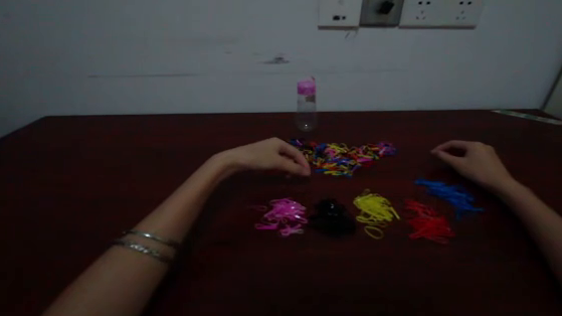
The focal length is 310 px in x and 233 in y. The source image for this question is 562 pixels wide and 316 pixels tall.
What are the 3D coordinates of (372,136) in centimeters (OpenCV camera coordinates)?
(24.0, -7.5, 80.6)

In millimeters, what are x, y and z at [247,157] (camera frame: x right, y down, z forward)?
(-41, -2, 385)

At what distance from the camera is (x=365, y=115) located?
32.03 inches

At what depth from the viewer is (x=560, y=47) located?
0.62m

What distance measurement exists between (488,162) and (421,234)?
0.523 feet

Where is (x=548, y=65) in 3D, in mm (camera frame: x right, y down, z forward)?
(618, -279, 654)

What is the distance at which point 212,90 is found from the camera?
0.70 metres

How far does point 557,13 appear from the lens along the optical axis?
56.4 cm

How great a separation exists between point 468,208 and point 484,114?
46.7 centimetres

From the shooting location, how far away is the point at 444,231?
1.264ft

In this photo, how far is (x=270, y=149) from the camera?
0.41 metres

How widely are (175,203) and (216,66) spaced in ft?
1.54

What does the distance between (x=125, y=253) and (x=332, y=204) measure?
0.24 meters

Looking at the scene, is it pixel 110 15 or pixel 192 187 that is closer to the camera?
pixel 192 187

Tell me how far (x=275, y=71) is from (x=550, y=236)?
22.62 inches

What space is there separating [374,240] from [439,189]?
0.475 feet

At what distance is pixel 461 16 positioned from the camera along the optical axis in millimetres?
572

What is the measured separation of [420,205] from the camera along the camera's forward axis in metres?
0.42

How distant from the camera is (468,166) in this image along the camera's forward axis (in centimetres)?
43.0
